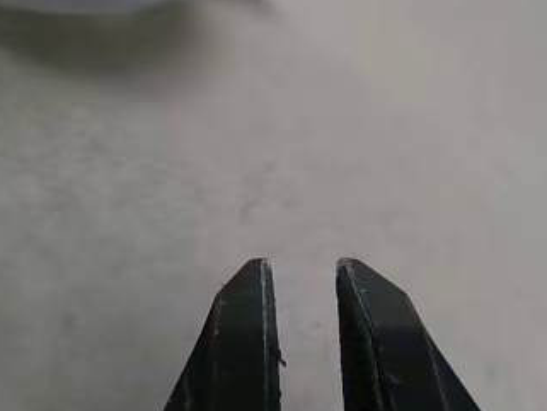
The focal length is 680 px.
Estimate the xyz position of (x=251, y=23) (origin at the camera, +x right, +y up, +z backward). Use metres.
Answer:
(-0.009, 0.070, -0.258)

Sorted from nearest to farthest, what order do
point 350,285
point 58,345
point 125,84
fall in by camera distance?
point 350,285, point 58,345, point 125,84

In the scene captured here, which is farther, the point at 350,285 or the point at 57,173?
the point at 57,173

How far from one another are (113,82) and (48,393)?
99mm

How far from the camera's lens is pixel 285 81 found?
0.245 meters

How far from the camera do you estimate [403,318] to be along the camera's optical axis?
3.24 inches

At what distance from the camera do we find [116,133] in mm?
192

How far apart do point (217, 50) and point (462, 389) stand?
0.183 metres

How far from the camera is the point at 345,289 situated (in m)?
0.091

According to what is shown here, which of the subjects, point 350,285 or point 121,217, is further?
point 121,217

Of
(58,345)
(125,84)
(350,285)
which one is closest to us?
(350,285)

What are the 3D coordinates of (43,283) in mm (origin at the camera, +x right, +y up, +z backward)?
(-54, -18, -156)

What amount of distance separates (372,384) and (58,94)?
146mm

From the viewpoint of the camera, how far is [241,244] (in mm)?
188

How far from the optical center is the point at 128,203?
0.179 meters

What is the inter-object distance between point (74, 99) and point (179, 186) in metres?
0.040

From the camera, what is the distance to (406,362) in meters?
0.076

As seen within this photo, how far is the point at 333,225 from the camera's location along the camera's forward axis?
209 mm

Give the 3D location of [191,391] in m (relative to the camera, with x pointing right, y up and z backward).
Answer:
(-0.009, -0.020, -0.073)

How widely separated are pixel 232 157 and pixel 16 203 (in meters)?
0.069

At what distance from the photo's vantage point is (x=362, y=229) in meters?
0.215
